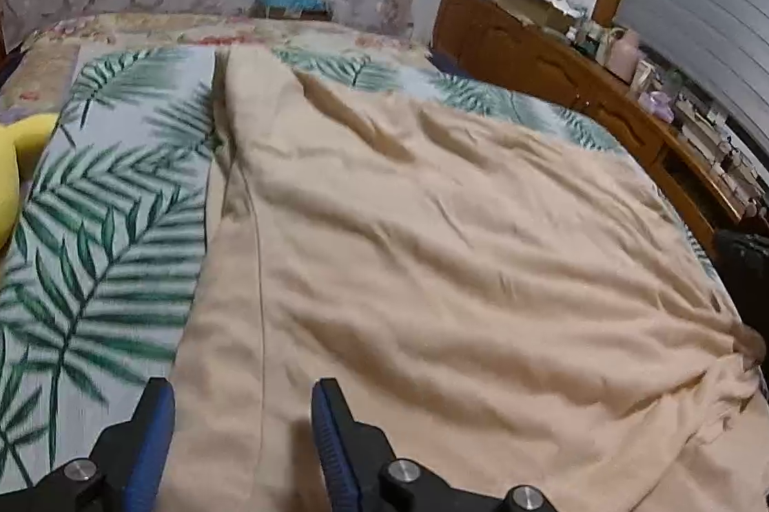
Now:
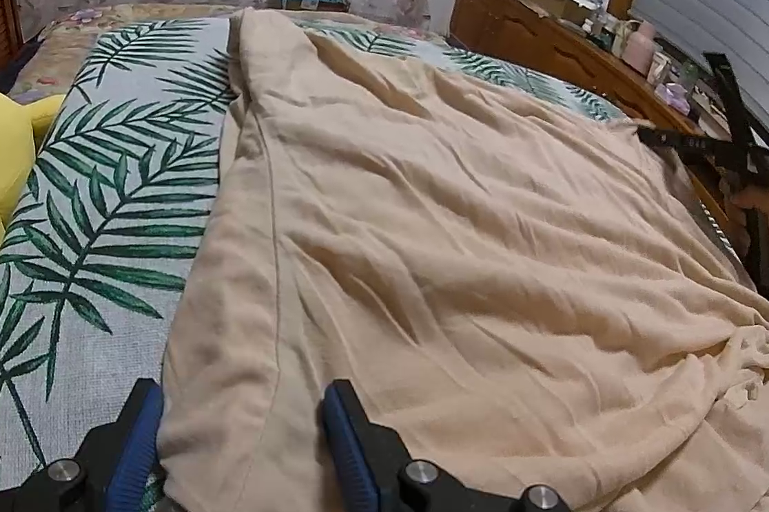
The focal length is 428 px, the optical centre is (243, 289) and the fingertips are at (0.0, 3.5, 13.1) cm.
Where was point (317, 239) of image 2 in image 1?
[302, 310]
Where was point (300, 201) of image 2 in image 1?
[286, 271]
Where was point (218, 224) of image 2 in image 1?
[206, 294]
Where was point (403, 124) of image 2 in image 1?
[387, 175]
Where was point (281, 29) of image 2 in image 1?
[267, 69]
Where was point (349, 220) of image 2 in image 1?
[333, 289]
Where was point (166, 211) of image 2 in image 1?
[154, 275]
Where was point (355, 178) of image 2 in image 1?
[340, 243]
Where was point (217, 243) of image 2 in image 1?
[205, 315]
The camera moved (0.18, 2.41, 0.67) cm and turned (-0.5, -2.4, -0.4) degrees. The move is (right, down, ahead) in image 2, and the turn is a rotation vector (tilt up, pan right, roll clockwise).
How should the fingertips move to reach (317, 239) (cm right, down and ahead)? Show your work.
In image 1: (302, 310)
Lens distortion: small
Without the rotation = (302, 310) rotated by (0.5, 2.4, 0.4) degrees = (320, 307)
Parallax in y = 307 − 239 = 68 px
Pixels from centre = 307 − 289 = 18 px
Depth = (focal length × move down − pixels from centre × move ahead) / parallax = (428 × 2.41 − 18 × 0.67) / 68 = (1031.48 − 12.06) / 68 = 1019.42 / 68 = 15.0 cm
Right of the camera = (x − centre x) × depth / focal length = (317 − 243) × 15.0 / 428 = 2.6 cm
Down from the camera = (y − centre y) × depth / focal length = (239 − 289) × 15.0 / 428 = -1.8 cm
Offset = (right, down, depth) − fingertips = (2.6, -1.8, 15.0) − (0.0, 3.5, 13.1) = (2.6, -5.3, 1.9) cm
Would closing now pinch that exact spot? no
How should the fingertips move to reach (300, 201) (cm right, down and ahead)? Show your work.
In image 1: (286, 271)
Lens distortion: small
Without the rotation = (286, 271) rotated by (0.5, 2.4, 0.4) degrees = (304, 268)
Parallax in y = 268 − 201 = 67 px
Pixels from centre = 268 − 289 = -21 px
Depth = (focal length × move down − pixels from centre × move ahead) / parallax = (428 × 2.41 − (-21) × 0.67) / 67 = (1031.48 − (-14.07)) / 67 = 1045.55 / 67 = 15.6 cm
Right of the camera = (x − centre x) × depth / focal length = (300 − 243) × 15.6 / 428 = 2.1 cm
Down from the camera = (y − centre y) × depth / focal length = (201 − 289) × 15.6 / 428 = -3.2 cm
Offset = (right, down, depth) − fingertips = (2.1, -3.2, 15.6) − (0.0, 3.5, 13.1) = (2.1, -6.7, 2.5) cm
Would closing now pinch that exact spot? no
